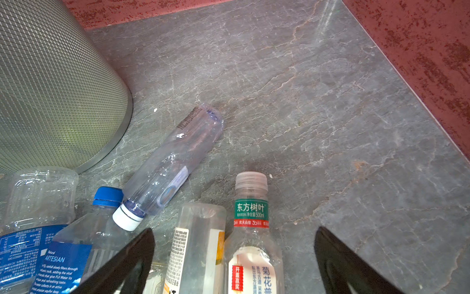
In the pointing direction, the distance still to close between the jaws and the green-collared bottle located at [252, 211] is 0.069 metres.
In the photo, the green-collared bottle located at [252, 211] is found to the right of the gripper.
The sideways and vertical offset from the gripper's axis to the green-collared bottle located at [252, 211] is 0.024 metres to the right and 0.058 metres down.
